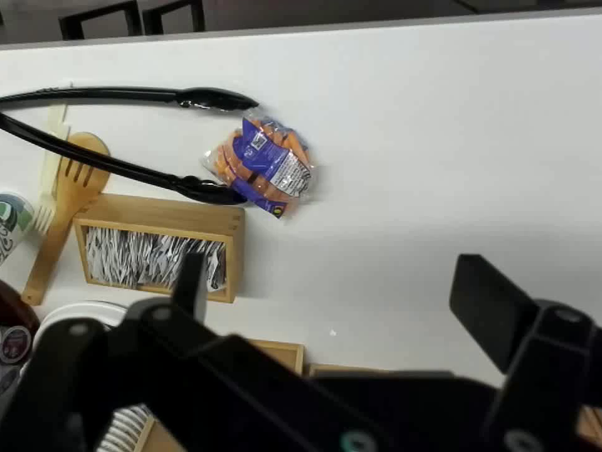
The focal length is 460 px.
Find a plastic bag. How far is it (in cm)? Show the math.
Pixel: (259, 161)
Opposite edges: (229, 135), (306, 190)
Size in pixels = sqrt((306 - 229)**2 + (190 - 135)**2) = 95 px
Real size ~ 9.2 cm
Distance from the camera = focal length * real size / size in pixels = 460 * 9.2 / 95 = 44.5 cm
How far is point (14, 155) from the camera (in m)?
0.535
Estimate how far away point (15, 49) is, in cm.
47.0
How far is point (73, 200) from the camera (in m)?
0.542
